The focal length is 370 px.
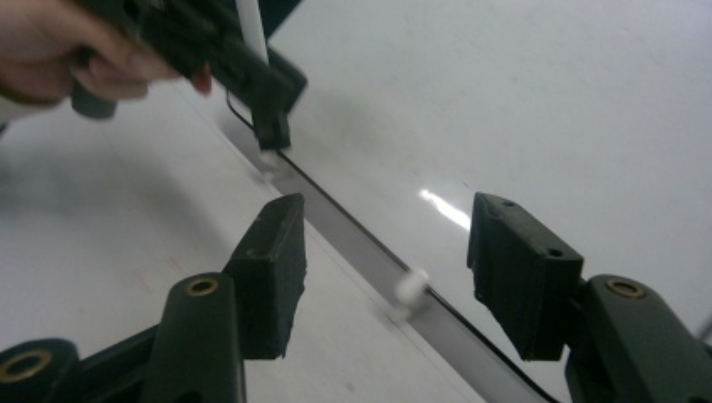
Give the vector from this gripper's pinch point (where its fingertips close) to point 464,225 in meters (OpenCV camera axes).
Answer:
(0.057, 0.008, 0.108)

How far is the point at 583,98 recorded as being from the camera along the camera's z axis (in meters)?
0.219

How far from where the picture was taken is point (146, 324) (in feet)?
0.705

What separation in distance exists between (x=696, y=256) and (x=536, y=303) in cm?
15.9

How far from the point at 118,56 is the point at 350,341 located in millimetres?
198

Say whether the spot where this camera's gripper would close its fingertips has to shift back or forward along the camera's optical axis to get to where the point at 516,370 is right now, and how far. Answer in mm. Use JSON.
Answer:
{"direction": "forward", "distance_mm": 73}

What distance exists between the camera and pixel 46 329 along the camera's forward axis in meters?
0.206

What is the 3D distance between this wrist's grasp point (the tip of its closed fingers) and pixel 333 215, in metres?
0.193

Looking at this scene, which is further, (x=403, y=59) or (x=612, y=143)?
(x=403, y=59)

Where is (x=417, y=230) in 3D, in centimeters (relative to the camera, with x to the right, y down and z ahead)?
(3.9, 1.9, 23.2)

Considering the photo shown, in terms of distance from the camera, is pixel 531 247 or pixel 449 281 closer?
pixel 531 247

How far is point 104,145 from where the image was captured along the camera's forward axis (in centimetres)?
34.7

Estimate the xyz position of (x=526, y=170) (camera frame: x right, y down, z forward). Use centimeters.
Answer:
(10.2, -1.8, 21.8)

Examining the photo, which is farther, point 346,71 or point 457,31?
point 346,71

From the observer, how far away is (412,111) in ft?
0.881

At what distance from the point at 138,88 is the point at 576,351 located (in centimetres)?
23.8

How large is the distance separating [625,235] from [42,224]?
37.5 cm

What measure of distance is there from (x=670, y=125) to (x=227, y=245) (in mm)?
282

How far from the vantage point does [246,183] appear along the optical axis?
324 mm

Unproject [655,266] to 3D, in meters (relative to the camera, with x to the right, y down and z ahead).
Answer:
(0.145, 0.031, 0.175)

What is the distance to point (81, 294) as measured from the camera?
0.225 m

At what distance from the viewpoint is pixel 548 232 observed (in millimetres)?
79

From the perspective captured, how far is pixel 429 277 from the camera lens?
215mm

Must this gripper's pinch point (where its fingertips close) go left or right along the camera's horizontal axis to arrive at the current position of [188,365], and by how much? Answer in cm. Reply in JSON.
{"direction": "left", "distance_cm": 3.2}

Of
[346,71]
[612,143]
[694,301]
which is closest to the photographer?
[694,301]

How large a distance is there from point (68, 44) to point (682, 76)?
331 mm

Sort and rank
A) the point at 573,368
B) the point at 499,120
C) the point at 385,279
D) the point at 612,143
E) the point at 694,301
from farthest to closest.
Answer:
the point at 385,279 > the point at 499,120 > the point at 612,143 > the point at 694,301 > the point at 573,368
